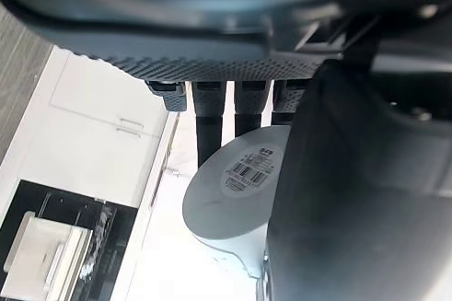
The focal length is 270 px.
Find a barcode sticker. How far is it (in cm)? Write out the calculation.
Location: (251, 170)
Edge pixels: (223, 192), (280, 149)
Span in the image = √((280 − 223)² + (192 − 149)²) = 71 px
Real span ≈ 3.0 cm
Depth = focal length × real span ÷ span in the image = 270 × 3.0 ÷ 71 = 11.4 cm
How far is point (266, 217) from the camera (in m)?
0.092
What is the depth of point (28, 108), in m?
1.461
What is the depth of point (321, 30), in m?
0.051
